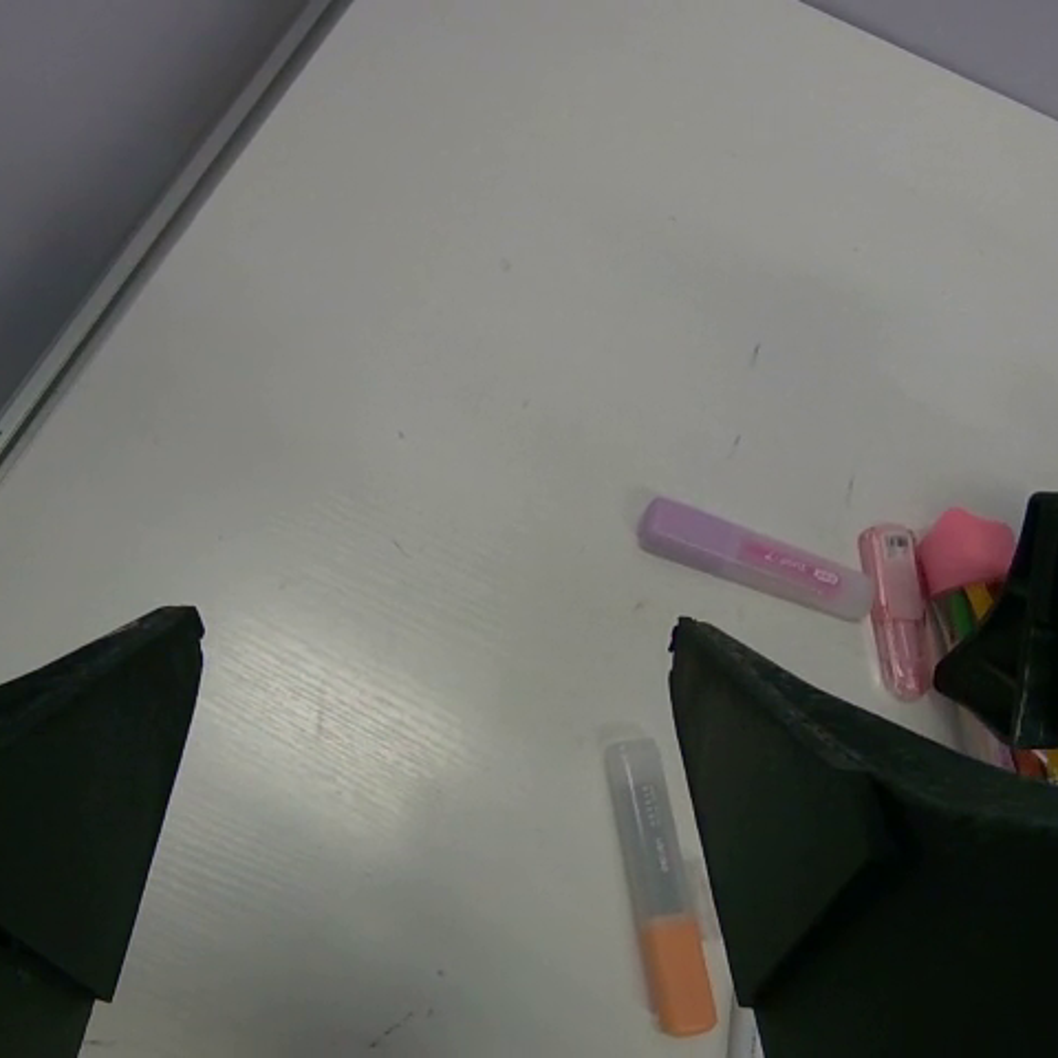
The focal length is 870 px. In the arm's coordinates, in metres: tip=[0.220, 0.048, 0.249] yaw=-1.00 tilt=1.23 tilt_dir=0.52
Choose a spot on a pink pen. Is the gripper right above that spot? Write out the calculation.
Pink pen: pixel (889, 545)
Spot straight below the gripper: (374, 762)
Offset right in the picture ≈ 0.247 m
Offset up in the picture ≈ 0.105 m
Picture right, in the arm's axes = (cos(yaw), sin(yaw)) = (cos(-1.00), sin(-1.00)) = (0.540, -0.841)
Picture up, in the arm's axes = (-sin(yaw), cos(yaw)) = (0.841, 0.540)
Move = offset right * picture right + offset up * picture up = 0.247 * (0.540, -0.841) + 0.105 * (0.841, 0.540) = (0.222, -0.151) m
Goal = tip + move = (0.220, 0.048) + (0.222, -0.151) = (0.442, -0.103) m
Distance to move = sqrt(0.222^2 + (-0.151)^2) = 0.268 m
Lined up (within 0.02 m)? 0.268 >= 0.02, so no
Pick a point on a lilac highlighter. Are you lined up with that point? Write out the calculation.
Lilac highlighter: pixel (682, 534)
Spot straight below the gripper: (374, 762)
Offset right in the picture ≈ 0.139 m
Offset up in the picture ≈ 0.104 m
Picture right, in the arm's axes = (cos(yaw), sin(yaw)) = (cos(-1.00), sin(-1.00)) = (0.540, -0.841)
Picture up, in the arm's axes = (-sin(yaw), cos(yaw)) = (0.841, 0.540)
Move = offset right * picture right + offset up * picture up = 0.139 * (0.540, -0.841) + 0.104 * (0.841, 0.540) = (0.163, -0.061) m
Goal = tip + move = (0.220, 0.048) + (0.163, -0.061) = (0.383, -0.013) m
Distance to move = sqrt(0.163^2 + (-0.061)^2) = 0.174 m
Lined up (within 0.02 m)? 0.174 >= 0.02, so no
